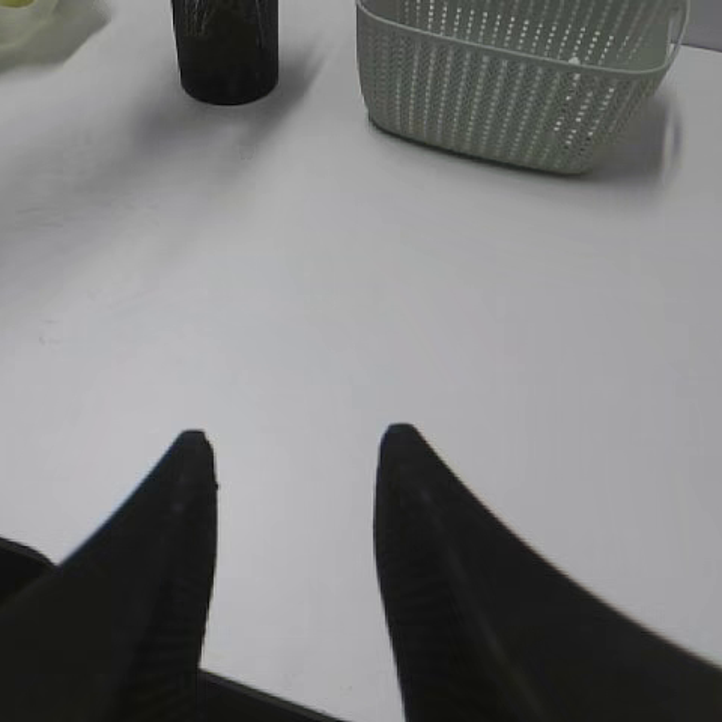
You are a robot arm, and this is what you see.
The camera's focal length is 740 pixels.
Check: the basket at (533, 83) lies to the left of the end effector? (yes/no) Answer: No
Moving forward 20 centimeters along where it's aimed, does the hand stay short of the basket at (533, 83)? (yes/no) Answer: Yes
